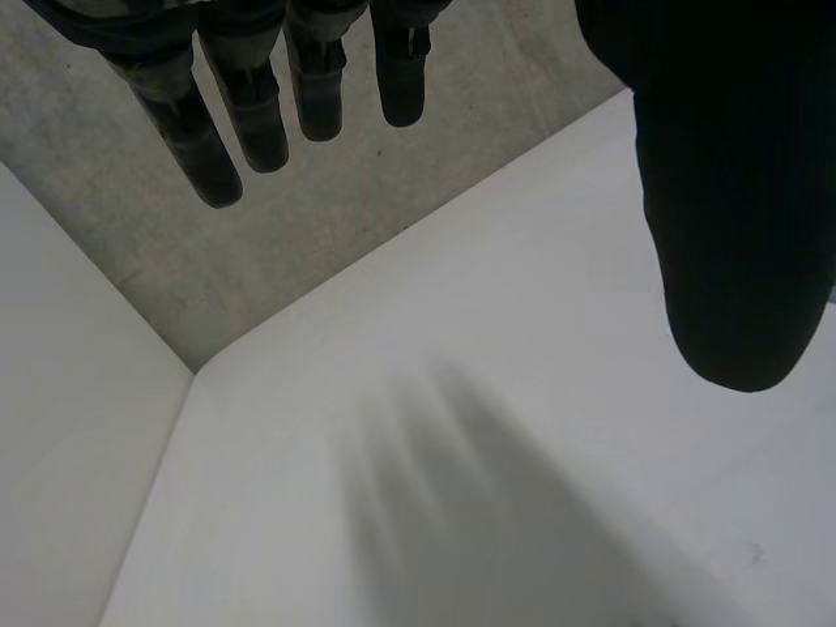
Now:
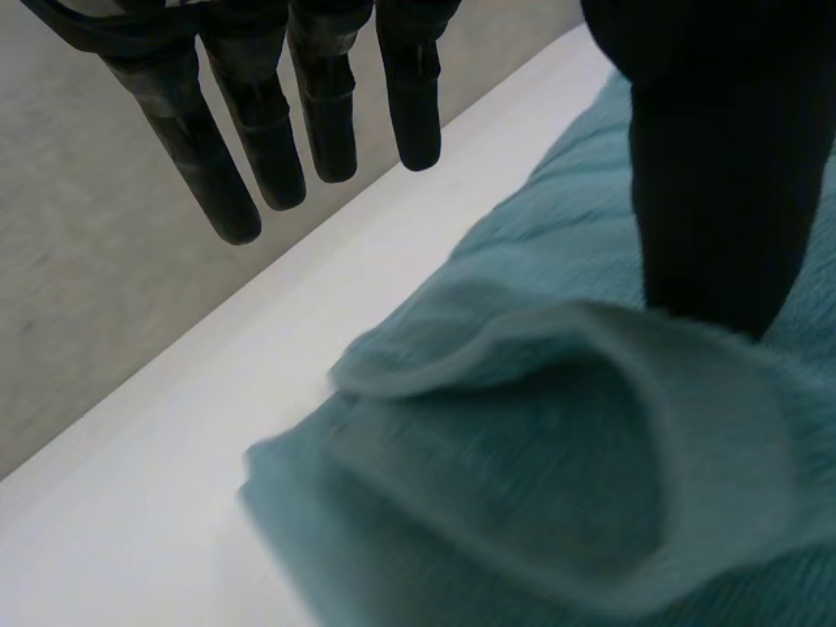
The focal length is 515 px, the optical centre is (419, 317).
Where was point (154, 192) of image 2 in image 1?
[485, 49]
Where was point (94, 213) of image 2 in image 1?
[439, 63]
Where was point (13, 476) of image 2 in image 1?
[359, 263]
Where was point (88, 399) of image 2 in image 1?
[408, 218]
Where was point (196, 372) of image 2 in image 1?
[520, 200]
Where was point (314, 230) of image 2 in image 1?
[607, 100]
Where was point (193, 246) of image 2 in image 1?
[505, 102]
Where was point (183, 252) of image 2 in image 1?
[496, 107]
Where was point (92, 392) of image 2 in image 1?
[411, 213]
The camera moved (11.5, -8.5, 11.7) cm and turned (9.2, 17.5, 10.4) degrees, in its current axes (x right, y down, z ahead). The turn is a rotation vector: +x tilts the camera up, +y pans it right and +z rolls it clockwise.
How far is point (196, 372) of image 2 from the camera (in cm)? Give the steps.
In image 1: (520, 200)
Lens distortion: small
Corrected for the turn = (520, 200) rotated by (-9.2, -17.5, -10.4) degrees = (347, 284)
Disparity in x = 347 − 196 = 151 px
Pixels from centre = 347 − 419 = -72 px
Depth = (focal length × move right − pixels from centre × move ahead) / disparity = (515 × 11.5 − (-72) × 11.7) / 151 = (5922.5 − (-842.4)) / 151 = 6764.9 / 151 = 44.8 cm
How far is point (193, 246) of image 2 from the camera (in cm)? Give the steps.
In image 1: (505, 102)
Lens distortion: small
Corrected for the turn = (505, 102) rotated by (-9.2, -17.5, -10.4) degrees = (315, 196)
Disparity in x = 315 − 193 = 122 px
Pixels from centre = 315 − 419 = -104 px
Depth = (focal length × move right − pixels from centre × move ahead) / disparity = (515 × 11.5 − (-104) × 11.7) / 122 = (5922.5 − (-1216.8)) / 122 = 7139.3 / 122 = 58.5 cm
